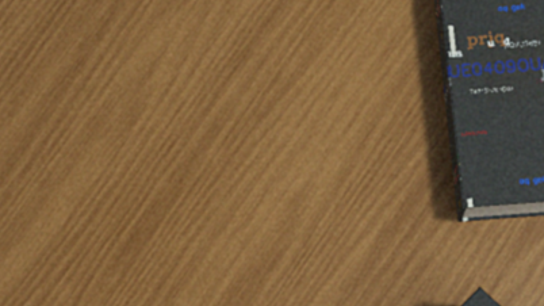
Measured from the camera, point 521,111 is 66 centimeters away.
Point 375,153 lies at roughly 68 centimeters from the camera.
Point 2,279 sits 68 centimeters from the camera.
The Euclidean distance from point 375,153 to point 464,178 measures 6 centimeters.
